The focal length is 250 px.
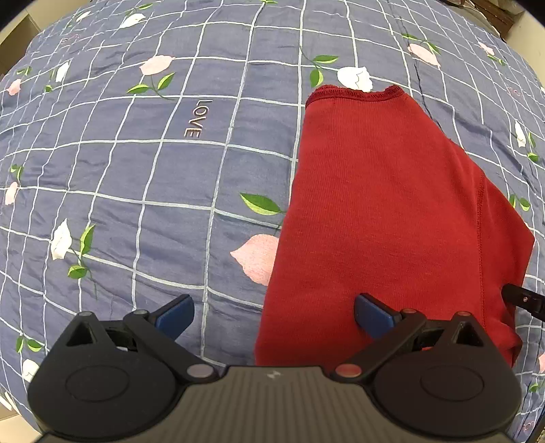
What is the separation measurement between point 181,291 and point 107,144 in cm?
20.3

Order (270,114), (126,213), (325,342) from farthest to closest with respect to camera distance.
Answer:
(270,114) → (126,213) → (325,342)

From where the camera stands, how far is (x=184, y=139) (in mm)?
235

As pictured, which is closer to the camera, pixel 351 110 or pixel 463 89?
pixel 351 110

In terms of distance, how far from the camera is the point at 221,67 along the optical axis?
259 mm

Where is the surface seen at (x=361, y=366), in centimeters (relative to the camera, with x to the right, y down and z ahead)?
(2.5, 3.7, 6.2)

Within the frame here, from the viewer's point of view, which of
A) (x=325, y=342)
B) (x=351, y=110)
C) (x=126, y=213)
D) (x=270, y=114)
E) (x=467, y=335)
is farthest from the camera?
(x=270, y=114)

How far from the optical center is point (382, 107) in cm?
18.8

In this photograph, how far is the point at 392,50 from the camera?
0.824 ft

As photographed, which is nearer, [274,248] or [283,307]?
[283,307]

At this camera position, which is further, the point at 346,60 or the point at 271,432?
the point at 346,60

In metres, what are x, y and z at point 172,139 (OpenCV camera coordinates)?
(-0.107, -0.101, 0.236)

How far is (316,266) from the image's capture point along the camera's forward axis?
0.159 m

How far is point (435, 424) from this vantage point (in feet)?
0.113

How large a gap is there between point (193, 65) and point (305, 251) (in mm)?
279

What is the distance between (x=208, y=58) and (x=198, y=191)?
0.638 feet

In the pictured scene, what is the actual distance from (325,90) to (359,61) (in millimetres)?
125

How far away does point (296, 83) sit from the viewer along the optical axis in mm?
251

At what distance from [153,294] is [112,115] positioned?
0.776 feet

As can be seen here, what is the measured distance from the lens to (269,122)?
0.791ft

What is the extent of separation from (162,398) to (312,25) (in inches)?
15.86

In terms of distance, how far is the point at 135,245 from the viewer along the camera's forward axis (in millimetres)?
213

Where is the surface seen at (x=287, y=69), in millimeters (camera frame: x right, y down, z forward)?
(16, -201, 255)
